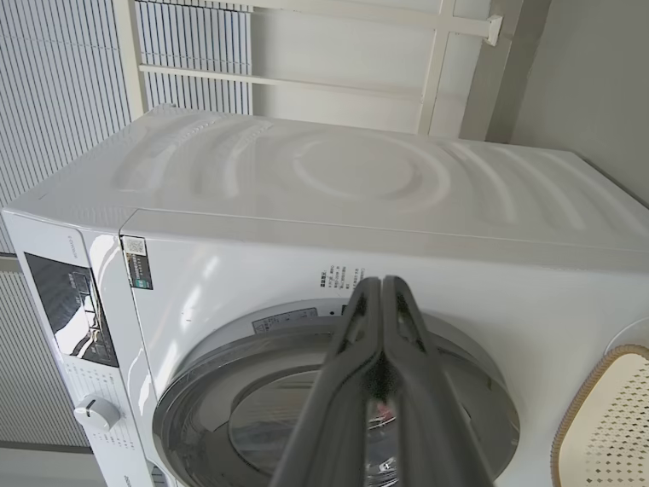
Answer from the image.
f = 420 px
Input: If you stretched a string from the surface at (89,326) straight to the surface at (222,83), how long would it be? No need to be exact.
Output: around 1.1 m
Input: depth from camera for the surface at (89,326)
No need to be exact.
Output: around 0.5 m
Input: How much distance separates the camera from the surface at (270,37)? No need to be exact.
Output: around 1.3 m
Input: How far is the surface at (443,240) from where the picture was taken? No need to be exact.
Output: around 0.5 m
